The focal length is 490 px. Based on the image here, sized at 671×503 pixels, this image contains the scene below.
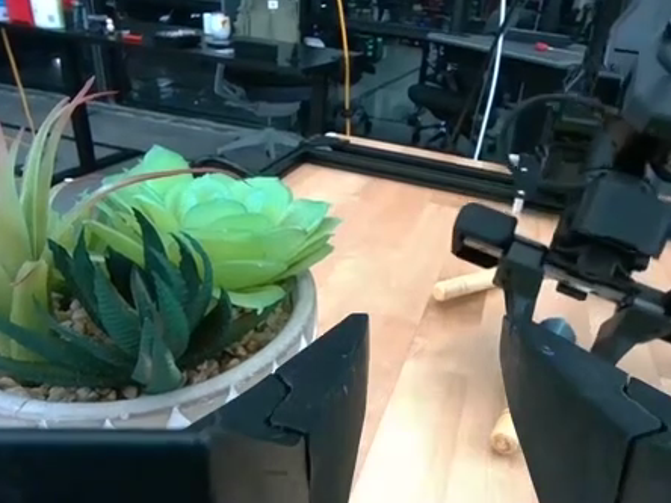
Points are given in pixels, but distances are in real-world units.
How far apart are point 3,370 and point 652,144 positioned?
328mm

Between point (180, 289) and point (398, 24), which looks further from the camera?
point (398, 24)

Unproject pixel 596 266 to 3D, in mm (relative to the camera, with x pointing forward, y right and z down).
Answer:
(300, 169, 10)

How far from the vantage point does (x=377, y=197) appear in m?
0.635

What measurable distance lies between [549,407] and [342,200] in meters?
0.550

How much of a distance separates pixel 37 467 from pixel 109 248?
12.9 centimetres

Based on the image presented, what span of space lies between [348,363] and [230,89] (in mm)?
2985

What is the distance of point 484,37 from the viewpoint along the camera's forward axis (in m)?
1.235

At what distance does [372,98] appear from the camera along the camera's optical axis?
338.9cm

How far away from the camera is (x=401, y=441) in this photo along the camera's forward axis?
0.294 m

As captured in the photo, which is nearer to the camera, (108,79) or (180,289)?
(180,289)

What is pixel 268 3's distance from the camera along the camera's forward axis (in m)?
3.045

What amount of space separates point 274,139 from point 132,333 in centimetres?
312.9

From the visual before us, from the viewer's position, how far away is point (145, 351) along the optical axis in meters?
0.145

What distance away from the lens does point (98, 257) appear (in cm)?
15.7

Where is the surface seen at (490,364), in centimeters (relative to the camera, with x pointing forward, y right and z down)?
(35.9, 11.7, 8.6)

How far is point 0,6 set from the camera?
223.8 centimetres

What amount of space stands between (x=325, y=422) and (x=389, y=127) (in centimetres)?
343.6

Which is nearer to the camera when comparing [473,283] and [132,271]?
[132,271]

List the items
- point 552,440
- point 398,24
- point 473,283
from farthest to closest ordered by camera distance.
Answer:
1. point 398,24
2. point 473,283
3. point 552,440

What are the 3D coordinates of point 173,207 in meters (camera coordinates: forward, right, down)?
(0.177, -0.056, -0.015)

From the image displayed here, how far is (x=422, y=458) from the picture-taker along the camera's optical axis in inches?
11.20

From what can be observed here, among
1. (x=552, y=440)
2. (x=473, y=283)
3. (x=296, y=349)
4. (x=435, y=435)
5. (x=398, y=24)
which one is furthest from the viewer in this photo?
(x=398, y=24)
